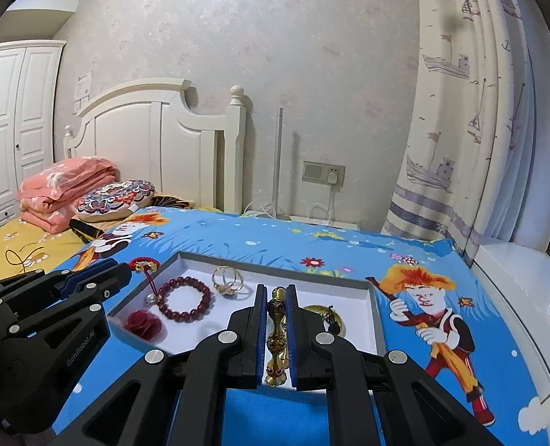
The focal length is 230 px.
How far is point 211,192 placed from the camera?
106.1cm

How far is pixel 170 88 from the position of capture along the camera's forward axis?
0.915 metres

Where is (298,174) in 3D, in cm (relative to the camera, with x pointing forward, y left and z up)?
(99.0, -10.0, 21.0)

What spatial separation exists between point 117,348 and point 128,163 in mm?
1250

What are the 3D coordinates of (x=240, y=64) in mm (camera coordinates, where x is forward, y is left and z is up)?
(869, 155, 716)

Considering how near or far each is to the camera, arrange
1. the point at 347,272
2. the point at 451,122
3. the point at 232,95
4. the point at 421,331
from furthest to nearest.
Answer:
the point at 232,95, the point at 451,122, the point at 347,272, the point at 421,331

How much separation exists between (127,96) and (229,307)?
1.325 m

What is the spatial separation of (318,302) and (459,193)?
0.519 metres

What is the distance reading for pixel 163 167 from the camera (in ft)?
3.566

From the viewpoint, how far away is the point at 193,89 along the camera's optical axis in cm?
95.5

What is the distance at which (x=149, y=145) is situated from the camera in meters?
1.063

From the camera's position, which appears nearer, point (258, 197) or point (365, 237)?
point (365, 237)

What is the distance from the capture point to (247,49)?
836 millimetres

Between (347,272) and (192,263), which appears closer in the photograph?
(192,263)

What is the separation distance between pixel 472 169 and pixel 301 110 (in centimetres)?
69.5

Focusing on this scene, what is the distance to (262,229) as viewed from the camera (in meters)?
0.512

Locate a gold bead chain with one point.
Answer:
(277, 326)

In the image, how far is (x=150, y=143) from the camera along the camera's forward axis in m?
1.057
